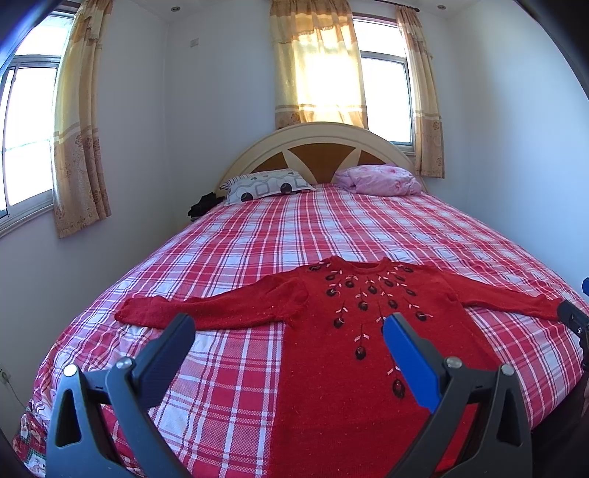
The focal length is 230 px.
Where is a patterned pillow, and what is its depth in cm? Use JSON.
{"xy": [265, 185], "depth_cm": 146.5}
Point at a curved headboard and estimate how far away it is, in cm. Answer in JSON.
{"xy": [316, 146], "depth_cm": 175.0}
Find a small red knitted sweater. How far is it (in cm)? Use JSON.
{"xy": [361, 331], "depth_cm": 36.2}
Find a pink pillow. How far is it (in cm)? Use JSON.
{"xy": [379, 180], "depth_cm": 138.8}
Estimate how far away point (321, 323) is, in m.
0.388
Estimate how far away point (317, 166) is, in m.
1.822
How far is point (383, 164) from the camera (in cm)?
173.8
